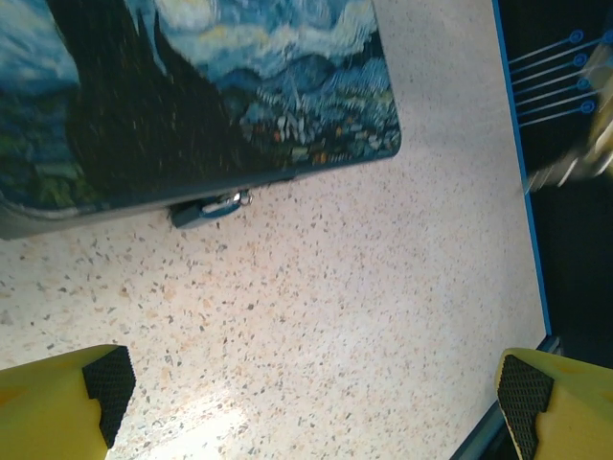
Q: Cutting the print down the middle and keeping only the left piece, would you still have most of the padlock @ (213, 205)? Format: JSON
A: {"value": "yes"}
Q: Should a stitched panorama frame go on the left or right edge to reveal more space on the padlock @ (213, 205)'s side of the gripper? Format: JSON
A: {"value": "left"}
